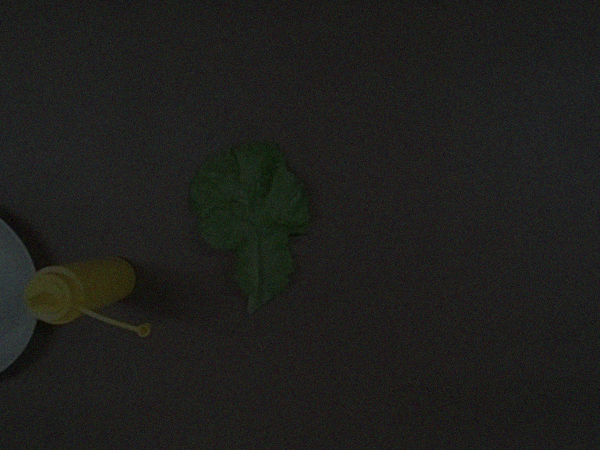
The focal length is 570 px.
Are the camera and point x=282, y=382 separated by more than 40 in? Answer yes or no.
no

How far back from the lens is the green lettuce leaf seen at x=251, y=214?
approx. 22.5 in

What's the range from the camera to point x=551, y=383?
approx. 23.0 in

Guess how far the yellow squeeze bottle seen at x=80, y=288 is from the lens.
approx. 18.0 in

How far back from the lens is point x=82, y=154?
approx. 23.3 in

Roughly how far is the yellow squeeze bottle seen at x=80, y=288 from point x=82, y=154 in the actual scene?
approx. 7.4 in

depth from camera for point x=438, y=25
approx. 22.7 in

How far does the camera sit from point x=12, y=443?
approx. 23.7 in

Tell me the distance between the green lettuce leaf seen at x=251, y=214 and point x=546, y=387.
approx. 14.2 in

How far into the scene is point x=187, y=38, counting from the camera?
approx. 23.0 in

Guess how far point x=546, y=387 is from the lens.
approx. 23.0 in

